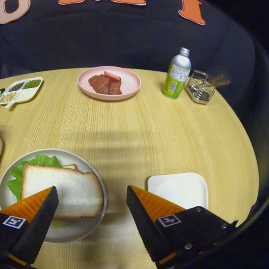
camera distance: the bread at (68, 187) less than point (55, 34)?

Yep.

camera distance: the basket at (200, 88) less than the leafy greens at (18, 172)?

Nope.

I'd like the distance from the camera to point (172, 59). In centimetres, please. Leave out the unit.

33.8

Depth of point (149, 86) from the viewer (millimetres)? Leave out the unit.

475

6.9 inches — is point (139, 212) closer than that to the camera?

Yep.

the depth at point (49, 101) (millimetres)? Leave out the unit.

334

